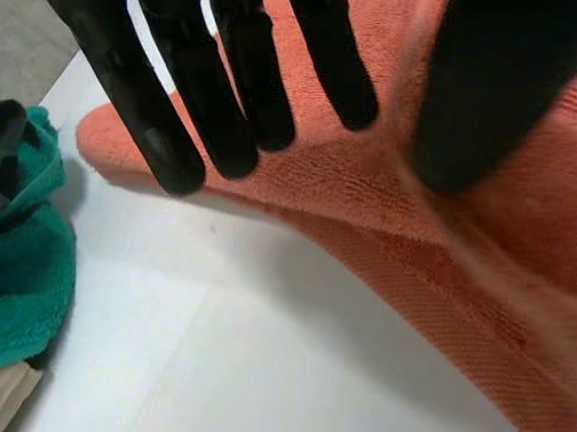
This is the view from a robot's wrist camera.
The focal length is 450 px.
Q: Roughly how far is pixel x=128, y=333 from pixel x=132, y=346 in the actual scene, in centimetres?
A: 1.0 centimetres
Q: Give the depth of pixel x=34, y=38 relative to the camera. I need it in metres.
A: 0.615 metres
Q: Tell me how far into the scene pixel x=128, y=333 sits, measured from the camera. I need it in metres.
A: 0.244 metres
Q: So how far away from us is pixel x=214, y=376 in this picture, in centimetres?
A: 19.6 centimetres
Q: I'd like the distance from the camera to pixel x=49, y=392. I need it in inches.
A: 10.1 inches
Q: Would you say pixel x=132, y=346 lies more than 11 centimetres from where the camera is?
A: yes
